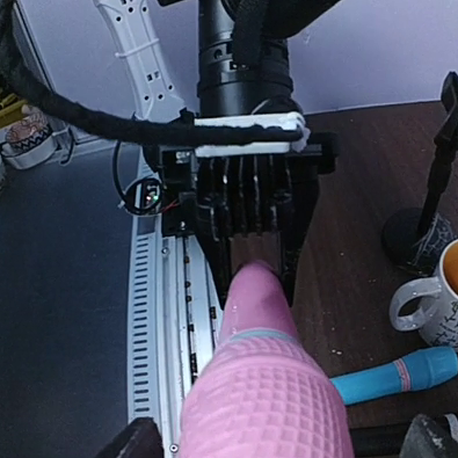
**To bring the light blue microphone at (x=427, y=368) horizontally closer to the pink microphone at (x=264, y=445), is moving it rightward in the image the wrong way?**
Yes

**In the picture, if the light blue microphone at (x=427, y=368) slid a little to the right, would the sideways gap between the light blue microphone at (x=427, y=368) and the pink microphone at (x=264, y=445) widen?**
Yes

